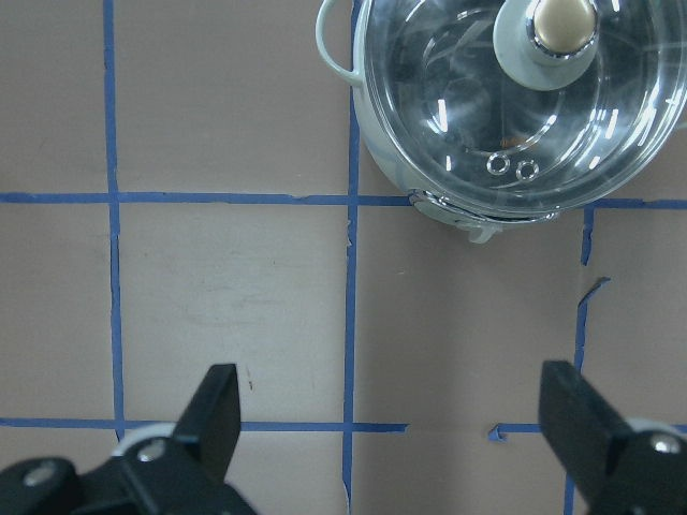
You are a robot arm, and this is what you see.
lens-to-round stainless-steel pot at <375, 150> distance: 417 mm.
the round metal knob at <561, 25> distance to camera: 299 mm.
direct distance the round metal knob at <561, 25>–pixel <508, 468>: 432 mm.
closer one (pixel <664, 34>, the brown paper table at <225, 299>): Pixel <664, 34>.
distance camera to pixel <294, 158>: 499 mm.
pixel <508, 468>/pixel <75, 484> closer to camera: Pixel <75, 484>.
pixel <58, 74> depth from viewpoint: 489 mm.
